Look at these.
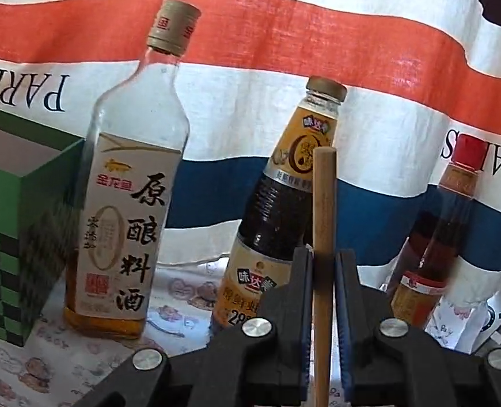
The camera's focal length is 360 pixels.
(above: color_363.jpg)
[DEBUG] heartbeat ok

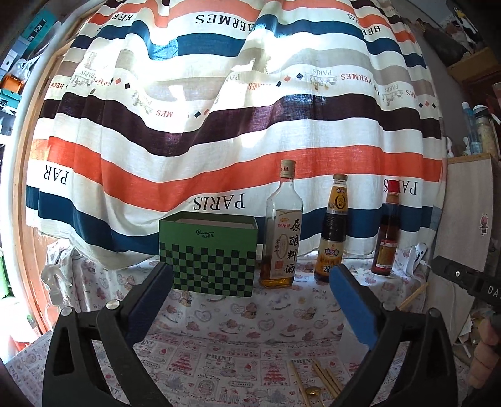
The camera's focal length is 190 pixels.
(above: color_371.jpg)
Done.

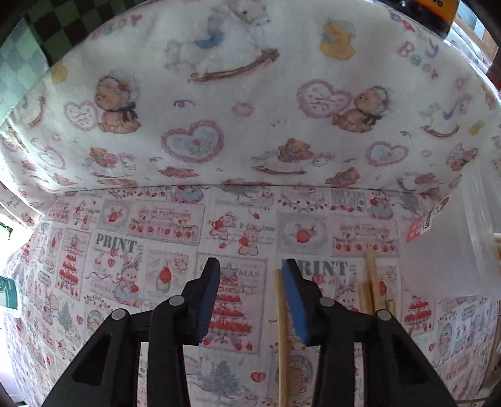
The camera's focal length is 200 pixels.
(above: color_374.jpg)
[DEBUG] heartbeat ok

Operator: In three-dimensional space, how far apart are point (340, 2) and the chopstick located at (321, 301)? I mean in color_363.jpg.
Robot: 0.253 meters.
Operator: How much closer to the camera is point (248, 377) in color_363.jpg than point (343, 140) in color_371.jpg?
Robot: 0.314 meters.
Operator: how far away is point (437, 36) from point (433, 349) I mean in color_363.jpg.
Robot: 0.255 meters.
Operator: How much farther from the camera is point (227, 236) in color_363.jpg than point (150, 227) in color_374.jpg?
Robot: 0.184 meters.
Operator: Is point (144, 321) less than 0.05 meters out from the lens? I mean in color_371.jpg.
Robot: No.
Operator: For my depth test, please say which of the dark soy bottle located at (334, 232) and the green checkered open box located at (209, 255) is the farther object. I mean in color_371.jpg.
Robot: The dark soy bottle.
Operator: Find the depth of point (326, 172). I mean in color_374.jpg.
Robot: 0.144 meters.
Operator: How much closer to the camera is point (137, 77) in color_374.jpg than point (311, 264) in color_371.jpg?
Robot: 0.403 meters.
